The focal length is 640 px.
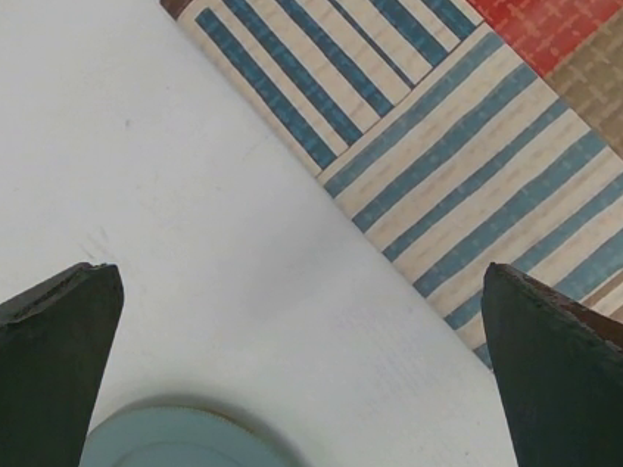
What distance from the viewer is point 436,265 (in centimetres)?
36.8

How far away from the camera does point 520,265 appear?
35.4cm

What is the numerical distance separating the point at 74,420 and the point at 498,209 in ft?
0.92

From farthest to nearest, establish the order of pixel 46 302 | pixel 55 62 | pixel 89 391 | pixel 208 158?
pixel 55 62
pixel 208 158
pixel 89 391
pixel 46 302

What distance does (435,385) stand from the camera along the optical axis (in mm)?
380

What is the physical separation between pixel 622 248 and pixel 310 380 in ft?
0.65

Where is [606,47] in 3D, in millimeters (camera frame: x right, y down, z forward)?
(154, -97, 329)

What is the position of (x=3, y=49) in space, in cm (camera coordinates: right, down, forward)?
(-23.2, -13.9, 46.8)

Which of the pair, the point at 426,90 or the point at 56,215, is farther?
the point at 56,215

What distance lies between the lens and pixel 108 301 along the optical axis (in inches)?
5.72

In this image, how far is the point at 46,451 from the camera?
11.1 centimetres

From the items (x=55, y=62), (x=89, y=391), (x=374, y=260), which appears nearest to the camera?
(x=89, y=391)

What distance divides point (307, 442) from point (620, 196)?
0.24 m

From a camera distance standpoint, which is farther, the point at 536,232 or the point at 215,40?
the point at 215,40

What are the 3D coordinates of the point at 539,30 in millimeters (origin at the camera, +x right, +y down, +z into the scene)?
(123, -110, 339)

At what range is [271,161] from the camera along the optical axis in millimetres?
402

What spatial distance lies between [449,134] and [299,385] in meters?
0.18

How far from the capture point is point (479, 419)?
0.37 meters

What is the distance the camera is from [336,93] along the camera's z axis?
1.244ft

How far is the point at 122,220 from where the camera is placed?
1.458 feet

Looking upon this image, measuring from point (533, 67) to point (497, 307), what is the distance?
0.801 feet

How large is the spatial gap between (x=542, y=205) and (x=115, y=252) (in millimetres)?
283

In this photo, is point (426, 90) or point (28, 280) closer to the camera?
point (426, 90)
